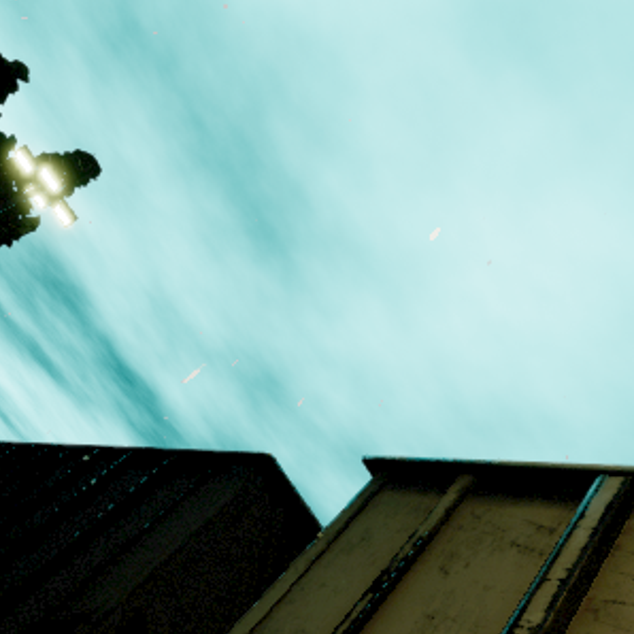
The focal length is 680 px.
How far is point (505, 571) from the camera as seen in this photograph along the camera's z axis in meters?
2.33

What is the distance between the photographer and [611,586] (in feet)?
6.47

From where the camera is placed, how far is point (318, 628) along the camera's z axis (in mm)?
2744

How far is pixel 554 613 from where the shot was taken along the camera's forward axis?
193cm

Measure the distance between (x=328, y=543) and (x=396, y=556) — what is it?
1.81 ft

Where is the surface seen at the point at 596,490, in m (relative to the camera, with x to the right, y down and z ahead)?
(0.98, 0.60, 2.25)

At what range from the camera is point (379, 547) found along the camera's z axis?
2959mm

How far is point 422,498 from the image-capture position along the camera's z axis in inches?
121

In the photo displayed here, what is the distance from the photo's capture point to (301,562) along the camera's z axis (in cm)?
324

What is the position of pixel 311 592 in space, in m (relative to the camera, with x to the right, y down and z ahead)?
(0.02, 1.15, 3.00)

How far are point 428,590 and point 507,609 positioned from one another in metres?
0.39

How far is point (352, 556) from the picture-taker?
3040 mm

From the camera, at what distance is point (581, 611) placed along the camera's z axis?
6.45ft

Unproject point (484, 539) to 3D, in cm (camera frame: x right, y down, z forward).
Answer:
(65, 84, 256)
